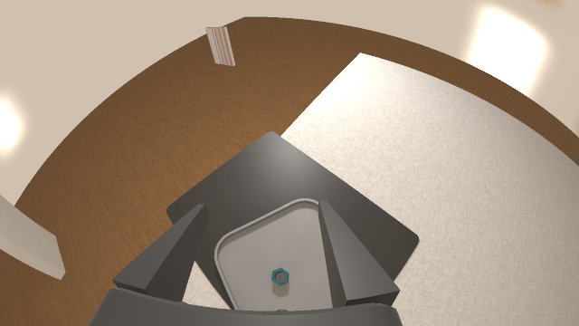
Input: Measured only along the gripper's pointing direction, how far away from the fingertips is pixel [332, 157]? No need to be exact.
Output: 32cm
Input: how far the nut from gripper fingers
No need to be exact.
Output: 22cm
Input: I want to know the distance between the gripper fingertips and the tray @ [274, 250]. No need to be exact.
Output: 24cm
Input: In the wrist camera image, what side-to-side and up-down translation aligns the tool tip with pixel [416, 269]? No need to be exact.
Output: 24cm to the right, 21cm down
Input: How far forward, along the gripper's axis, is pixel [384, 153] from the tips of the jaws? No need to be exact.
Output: 32cm
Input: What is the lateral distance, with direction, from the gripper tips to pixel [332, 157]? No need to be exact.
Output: 12cm to the right
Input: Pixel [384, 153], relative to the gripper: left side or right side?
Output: Right
